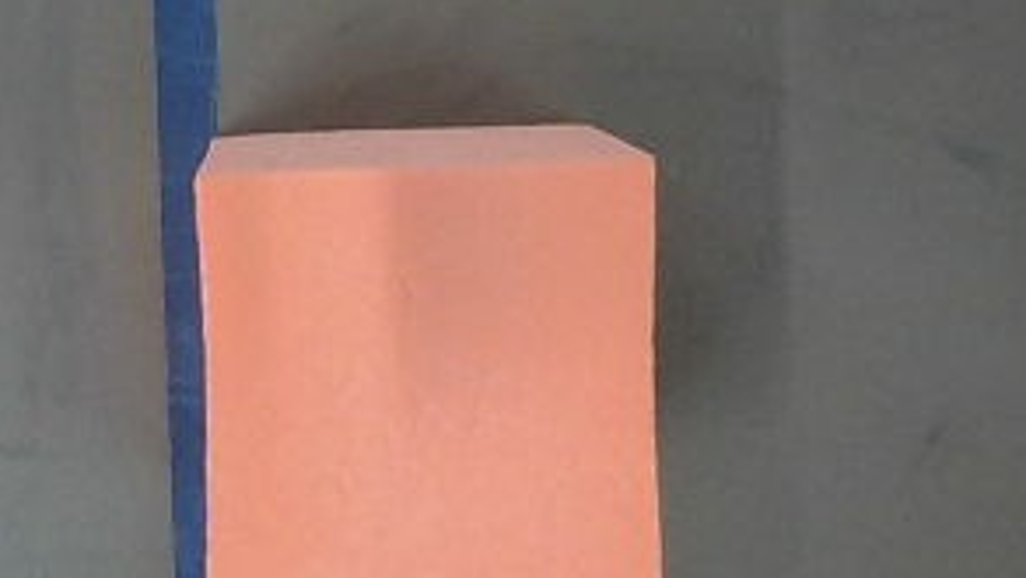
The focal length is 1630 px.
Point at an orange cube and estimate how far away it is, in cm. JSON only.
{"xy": [425, 296], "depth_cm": 21.1}
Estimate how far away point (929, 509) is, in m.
0.278
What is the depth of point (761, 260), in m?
0.273
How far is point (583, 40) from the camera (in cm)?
26.8
